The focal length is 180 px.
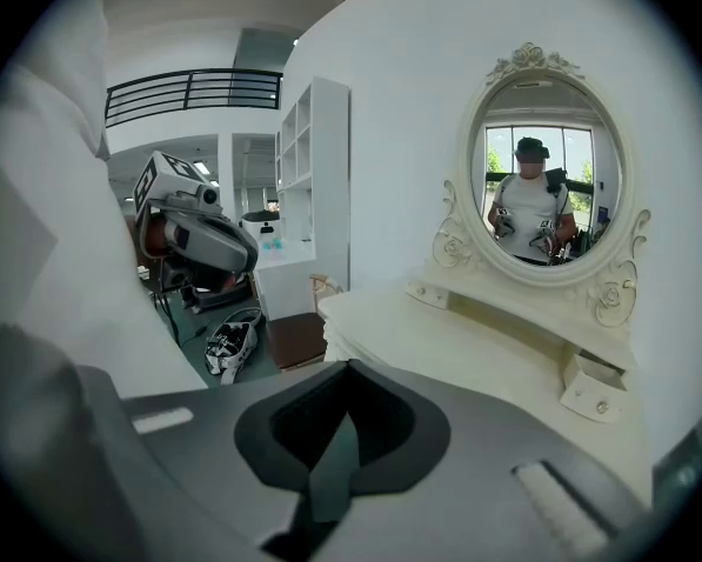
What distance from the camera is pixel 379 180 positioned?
0.86 meters

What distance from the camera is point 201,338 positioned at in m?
1.39

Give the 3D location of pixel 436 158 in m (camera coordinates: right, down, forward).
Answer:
(0.328, -0.470, 0.562)

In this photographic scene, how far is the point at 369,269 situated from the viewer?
111.1 cm

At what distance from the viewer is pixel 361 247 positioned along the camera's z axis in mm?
1142

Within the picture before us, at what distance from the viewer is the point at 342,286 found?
4.383 ft

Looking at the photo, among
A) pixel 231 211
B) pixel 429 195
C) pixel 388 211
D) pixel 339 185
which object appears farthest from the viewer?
pixel 231 211

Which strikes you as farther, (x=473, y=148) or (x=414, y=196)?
(x=414, y=196)

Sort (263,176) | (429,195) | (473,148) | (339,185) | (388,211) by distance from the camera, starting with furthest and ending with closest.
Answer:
(263,176) > (339,185) > (388,211) > (429,195) > (473,148)

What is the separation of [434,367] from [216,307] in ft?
7.80

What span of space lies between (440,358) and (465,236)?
1.376ft

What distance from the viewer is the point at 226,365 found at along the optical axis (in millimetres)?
1090

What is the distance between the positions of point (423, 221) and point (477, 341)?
1.641 ft

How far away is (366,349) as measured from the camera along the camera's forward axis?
1.352 feet

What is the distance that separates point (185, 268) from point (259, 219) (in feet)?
7.17

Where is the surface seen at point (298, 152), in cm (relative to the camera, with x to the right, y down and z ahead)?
(-37.5, -91.4, 107.3)

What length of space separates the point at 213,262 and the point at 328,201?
1.05m

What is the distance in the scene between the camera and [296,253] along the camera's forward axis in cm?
124.8

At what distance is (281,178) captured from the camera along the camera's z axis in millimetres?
1413

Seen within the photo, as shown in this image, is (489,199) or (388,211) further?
(388,211)

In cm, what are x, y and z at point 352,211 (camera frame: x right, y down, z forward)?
(0.8, -47.1, 114.9)

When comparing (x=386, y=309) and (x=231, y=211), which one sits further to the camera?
(x=231, y=211)

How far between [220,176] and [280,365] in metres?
2.70
